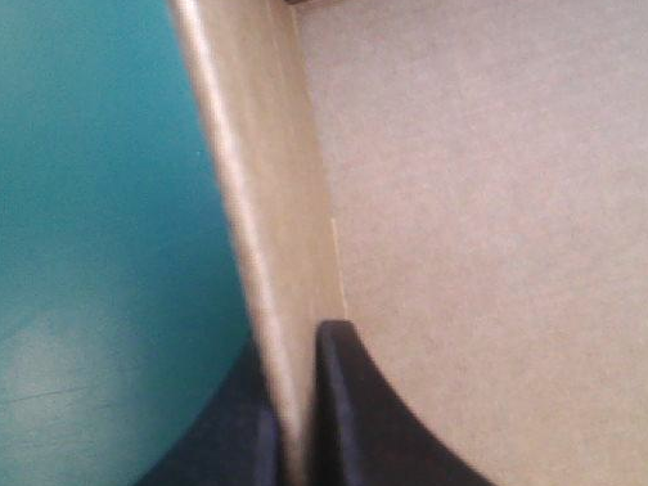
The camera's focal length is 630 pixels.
Give the depth of the spot at pixel (521, 151) relative to the camera. [cm] Format: JSON
=> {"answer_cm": 17.2}
quick q: the spot at pixel (35, 460) farther from cam than the spot at pixel (495, 270)? Format: JSON
=> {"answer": true}
I'd like the distance from the camera to the spot at pixel (432, 153). [cm] Format: JSON
=> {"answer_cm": 17.2}
Which has the larger depth value, the spot at pixel (400, 242) or the spot at pixel (296, 414)? Format: JSON
=> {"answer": "spot at pixel (400, 242)"}
Estimate the true distance between the spot at pixel (432, 153) and the spot at pixel (451, 472). [cm] Format: JSON
=> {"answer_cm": 11.2}
Find the depth of the spot at pixel (451, 472). [cm] Format: JSON
=> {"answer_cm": 7.3}
